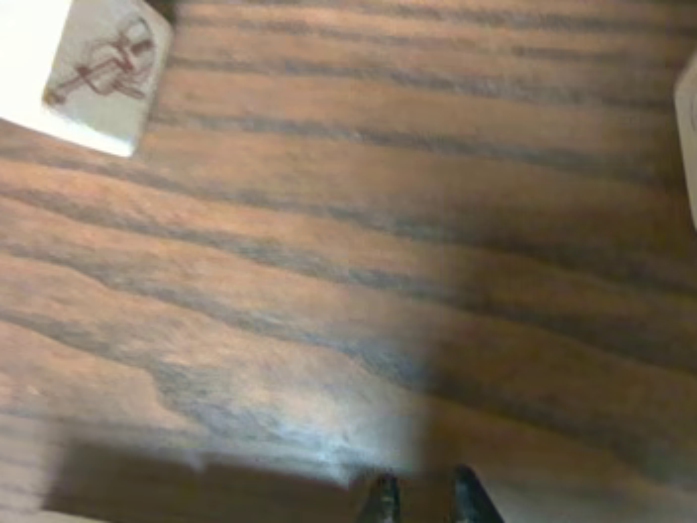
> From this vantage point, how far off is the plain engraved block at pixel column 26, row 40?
It's 11.1 cm away.
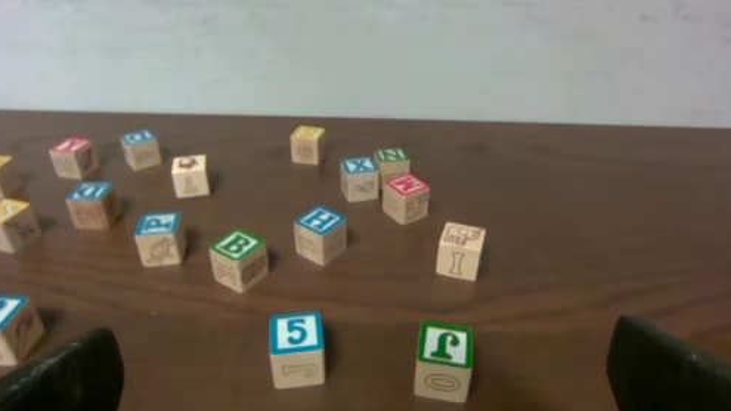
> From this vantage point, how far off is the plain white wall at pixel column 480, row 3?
It's 53.8 cm away.
